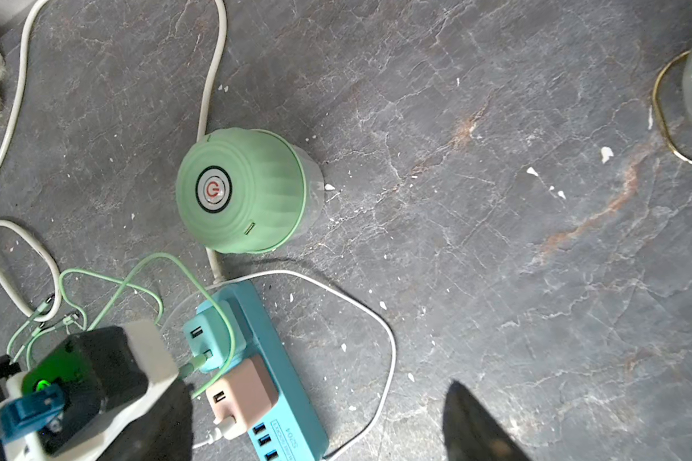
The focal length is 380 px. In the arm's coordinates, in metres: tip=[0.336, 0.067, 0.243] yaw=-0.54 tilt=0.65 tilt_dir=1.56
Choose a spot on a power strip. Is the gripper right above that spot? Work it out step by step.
Power strip: pixel (290, 435)
Where the gripper would land: (427, 273)
Gap right in the image: about -0.108 m
Gap up in the image: about -0.124 m
Image right, in the arm's axes = (cos(yaw), sin(yaw)) = (cos(-0.54), sin(-0.54)) = (0.858, -0.514)
Image up, in the arm's axes = (-sin(yaw), cos(yaw)) = (0.514, 0.858)
Move = gap right * image right + gap up * image up = -0.108 * (0.858, -0.514) + (-0.124) * (0.514, 0.858) = (-0.156, -0.051) m
New position = tip + move = (0.336, 0.067) + (-0.156, -0.051) = (0.180, 0.016) m
Distance to move = sqrt((-0.156)^2 + (-0.051)^2) = 0.164 m
Lined up (within 0.02 m)? 0.164 >= 0.02, so no
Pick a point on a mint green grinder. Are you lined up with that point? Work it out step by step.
Mint green grinder: pixel (248, 186)
Where the gripper would land: (427, 273)
Gap right in the image: about -0.097 m
Gap up in the image: about 0.060 m
Image right, in the arm's axes = (cos(yaw), sin(yaw)) = (cos(-0.54), sin(-0.54)) = (0.858, -0.514)
Image up, in the arm's axes = (-sin(yaw), cos(yaw)) = (0.514, 0.858)
Move = gap right * image right + gap up * image up = -0.097 * (0.858, -0.514) + 0.060 * (0.514, 0.858) = (-0.052, 0.101) m
New position = tip + move = (0.336, 0.067) + (-0.052, 0.101) = (0.284, 0.168) m
Distance to move = sqrt((-0.052)^2 + 0.101^2) = 0.114 m
Lined up (within 0.02 m)? 0.114 >= 0.02, so no
